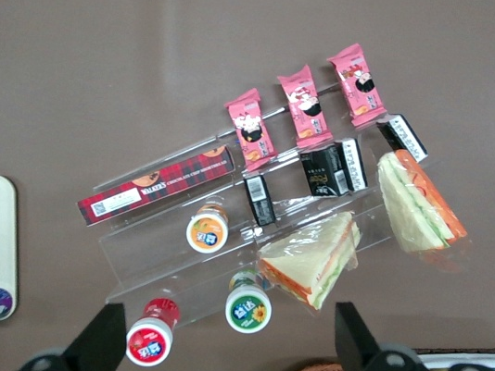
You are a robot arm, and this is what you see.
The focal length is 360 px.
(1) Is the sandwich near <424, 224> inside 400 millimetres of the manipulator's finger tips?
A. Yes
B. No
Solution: A
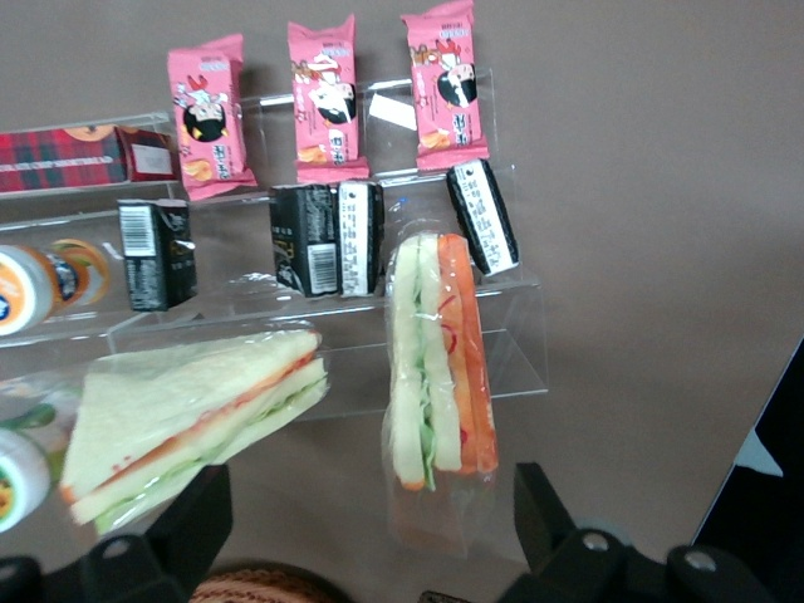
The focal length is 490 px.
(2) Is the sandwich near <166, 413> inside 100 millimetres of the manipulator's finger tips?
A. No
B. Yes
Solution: A
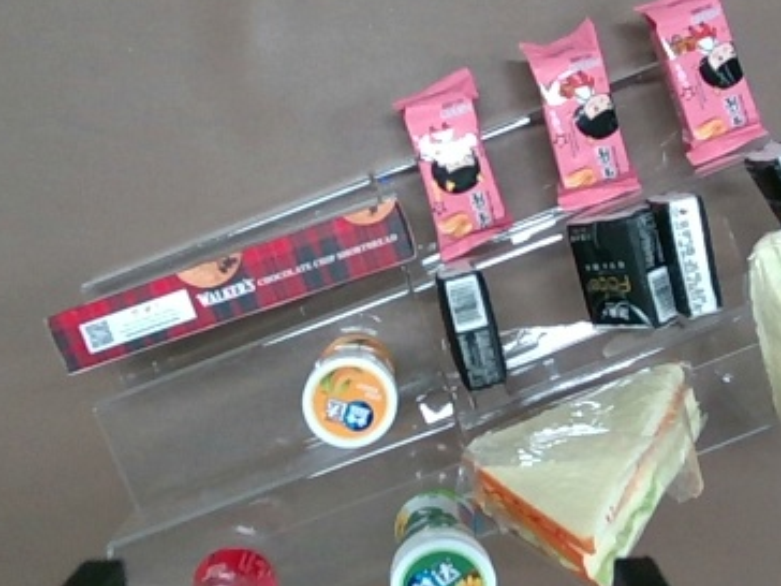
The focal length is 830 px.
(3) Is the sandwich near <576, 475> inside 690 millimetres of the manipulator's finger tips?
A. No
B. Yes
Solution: B
